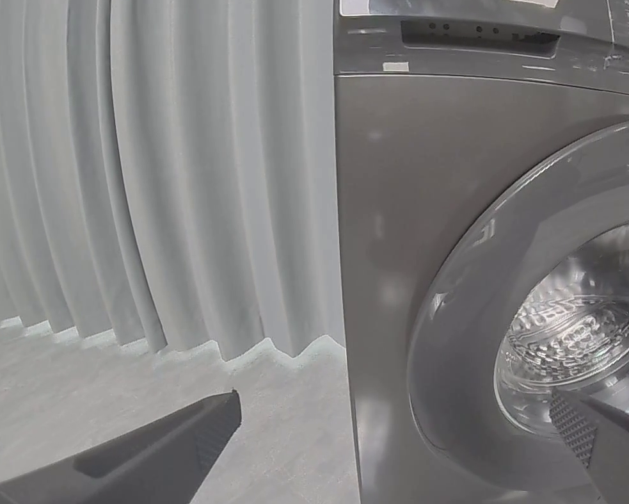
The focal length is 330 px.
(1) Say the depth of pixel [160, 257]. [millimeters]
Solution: about 934 mm
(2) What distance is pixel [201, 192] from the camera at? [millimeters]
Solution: about 837 mm
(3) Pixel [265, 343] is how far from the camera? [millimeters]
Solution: about 1063 mm
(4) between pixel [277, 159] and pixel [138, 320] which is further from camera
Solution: pixel [138, 320]
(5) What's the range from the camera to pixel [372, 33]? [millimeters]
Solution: about 209 mm
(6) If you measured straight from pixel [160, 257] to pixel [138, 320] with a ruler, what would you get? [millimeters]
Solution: about 281 mm
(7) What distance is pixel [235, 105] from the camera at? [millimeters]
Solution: about 784 mm
